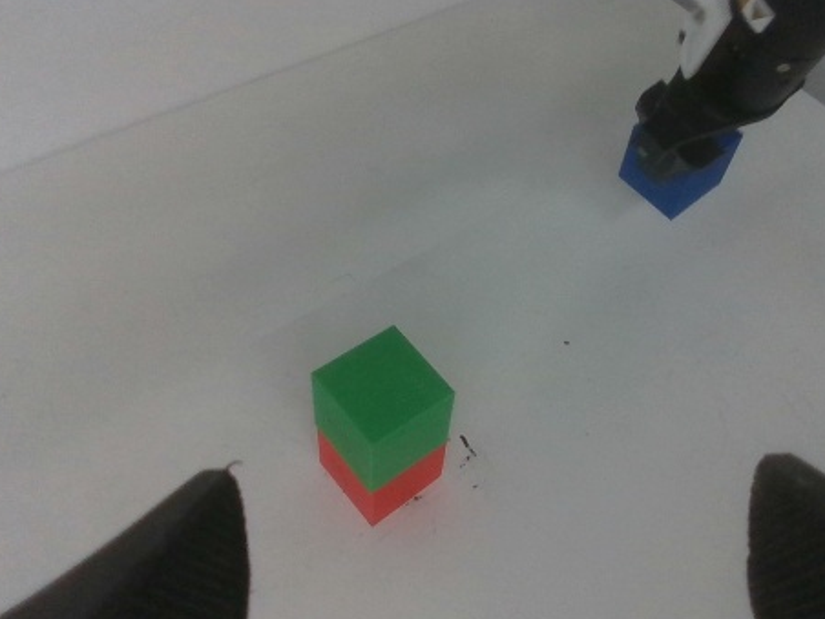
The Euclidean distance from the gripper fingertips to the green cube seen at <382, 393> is 28.9 centimeters.
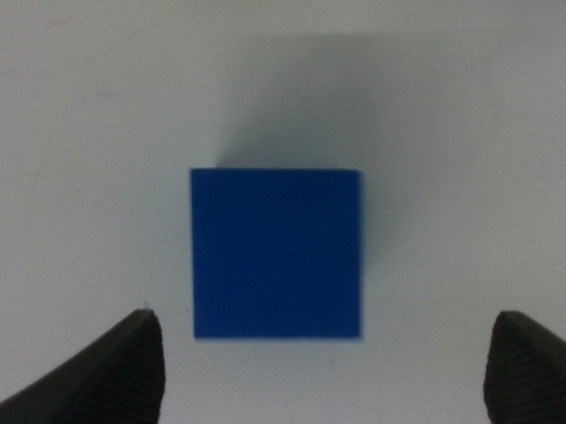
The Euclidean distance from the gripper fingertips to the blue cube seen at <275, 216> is 4.6 centimeters.
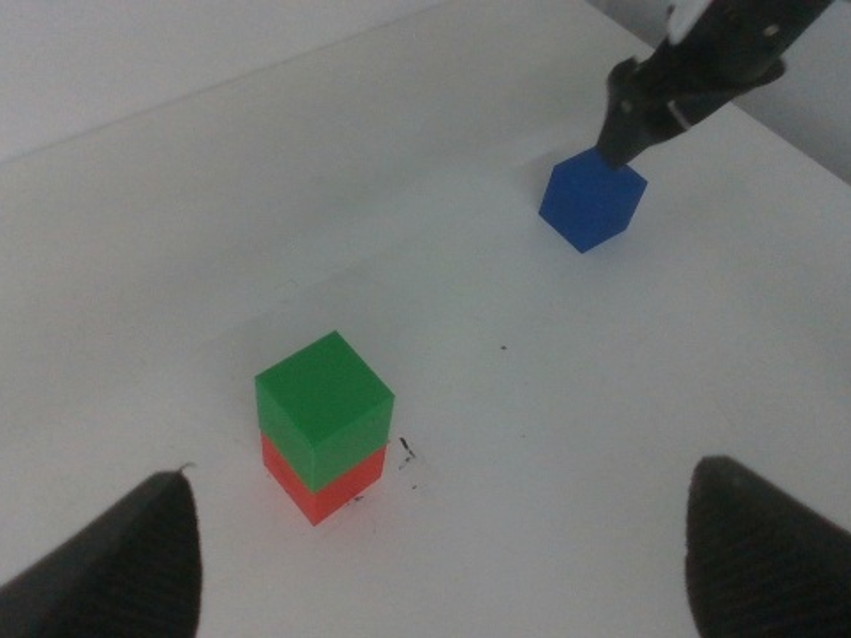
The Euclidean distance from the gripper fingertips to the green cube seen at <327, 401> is 28.8 centimeters.
